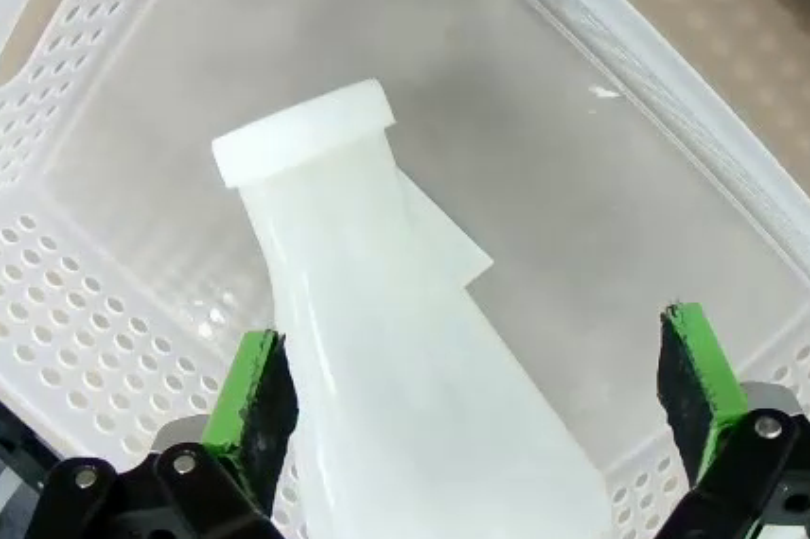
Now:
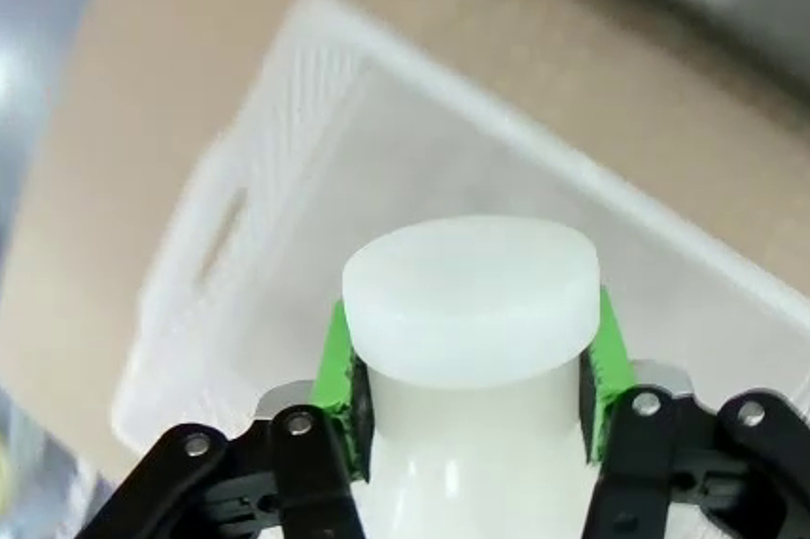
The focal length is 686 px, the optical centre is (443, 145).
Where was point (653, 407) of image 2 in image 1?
on the gripper
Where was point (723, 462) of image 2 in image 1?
on the gripper
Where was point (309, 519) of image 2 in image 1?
on the gripper
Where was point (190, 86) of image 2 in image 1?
out of view
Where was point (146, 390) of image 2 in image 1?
out of view
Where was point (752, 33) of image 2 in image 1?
out of view
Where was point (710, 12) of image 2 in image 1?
out of view
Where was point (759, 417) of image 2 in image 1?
on the gripper
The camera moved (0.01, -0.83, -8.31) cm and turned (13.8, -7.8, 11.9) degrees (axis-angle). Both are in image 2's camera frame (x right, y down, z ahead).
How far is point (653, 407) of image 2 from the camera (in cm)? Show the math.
Same point in image 1: it moves with the camera, so can't triangulate
Depth ≈ 10.2 cm
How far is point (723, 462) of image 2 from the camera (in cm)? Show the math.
Same point in image 1: it moves with the camera, so can't triangulate
Depth ≈ 9.2 cm
